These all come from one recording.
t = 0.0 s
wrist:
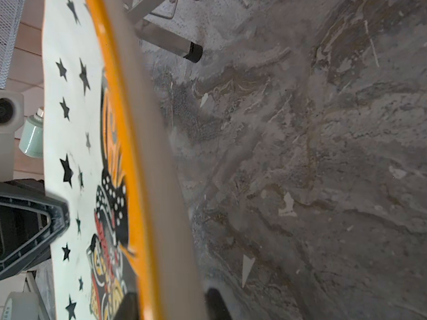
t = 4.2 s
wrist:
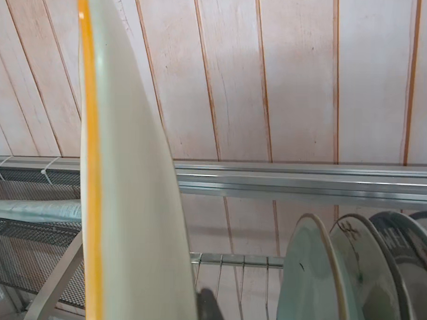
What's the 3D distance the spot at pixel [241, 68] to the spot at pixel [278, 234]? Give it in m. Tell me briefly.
0.231 metres

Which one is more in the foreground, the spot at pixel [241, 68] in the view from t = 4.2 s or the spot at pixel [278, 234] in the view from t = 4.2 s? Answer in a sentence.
The spot at pixel [241, 68] in the view from t = 4.2 s sits closer.

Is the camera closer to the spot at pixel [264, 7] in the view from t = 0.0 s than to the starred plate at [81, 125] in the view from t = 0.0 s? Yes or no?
No

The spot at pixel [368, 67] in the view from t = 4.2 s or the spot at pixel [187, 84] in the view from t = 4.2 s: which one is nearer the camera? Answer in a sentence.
The spot at pixel [368, 67] in the view from t = 4.2 s is nearer.

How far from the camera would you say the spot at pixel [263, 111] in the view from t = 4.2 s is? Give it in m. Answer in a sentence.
The spot at pixel [263, 111] in the view from t = 4.2 s sits about 0.396 metres away.

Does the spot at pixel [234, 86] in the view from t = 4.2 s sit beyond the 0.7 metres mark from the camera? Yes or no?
No

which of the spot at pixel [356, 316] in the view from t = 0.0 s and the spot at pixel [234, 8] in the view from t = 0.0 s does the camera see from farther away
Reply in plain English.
Farther: the spot at pixel [234, 8] in the view from t = 0.0 s

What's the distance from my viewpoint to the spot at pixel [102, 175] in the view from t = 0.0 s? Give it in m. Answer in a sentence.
Its depth is about 0.141 metres.

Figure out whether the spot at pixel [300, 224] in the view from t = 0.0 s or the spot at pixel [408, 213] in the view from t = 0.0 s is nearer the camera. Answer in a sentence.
The nearer one is the spot at pixel [408, 213] in the view from t = 0.0 s.

